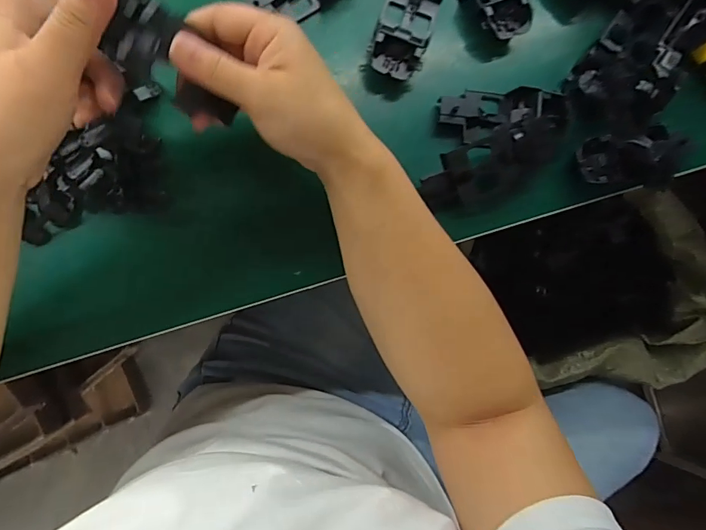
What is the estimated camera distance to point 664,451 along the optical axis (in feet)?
3.360

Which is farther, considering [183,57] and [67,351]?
[67,351]

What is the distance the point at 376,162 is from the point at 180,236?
0.163 metres

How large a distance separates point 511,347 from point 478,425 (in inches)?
2.22

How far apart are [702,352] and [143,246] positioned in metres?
0.705

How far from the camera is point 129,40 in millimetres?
215

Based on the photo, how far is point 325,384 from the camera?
1.567 feet

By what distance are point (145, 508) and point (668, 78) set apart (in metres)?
0.450

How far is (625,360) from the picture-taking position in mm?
621

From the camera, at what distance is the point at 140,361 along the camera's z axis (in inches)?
37.53

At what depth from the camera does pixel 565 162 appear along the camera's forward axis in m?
0.339

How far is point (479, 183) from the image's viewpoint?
0.326 metres

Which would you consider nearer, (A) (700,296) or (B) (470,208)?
(B) (470,208)

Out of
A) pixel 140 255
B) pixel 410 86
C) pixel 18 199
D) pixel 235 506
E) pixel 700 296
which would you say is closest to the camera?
pixel 18 199

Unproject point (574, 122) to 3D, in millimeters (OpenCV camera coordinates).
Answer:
(168, -110, 339)

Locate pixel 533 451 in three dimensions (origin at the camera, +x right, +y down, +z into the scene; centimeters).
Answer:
(10.8, 11.2, 27.0)

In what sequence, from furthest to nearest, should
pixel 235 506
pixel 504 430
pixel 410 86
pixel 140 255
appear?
pixel 410 86 → pixel 140 255 → pixel 504 430 → pixel 235 506

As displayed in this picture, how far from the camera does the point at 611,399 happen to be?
1.999 feet

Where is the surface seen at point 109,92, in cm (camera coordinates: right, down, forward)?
(-13.9, -9.8, 23.0)

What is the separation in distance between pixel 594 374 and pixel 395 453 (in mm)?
370

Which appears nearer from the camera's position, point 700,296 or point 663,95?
point 663,95

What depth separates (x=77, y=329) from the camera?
0.951 feet

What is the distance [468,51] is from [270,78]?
0.198m
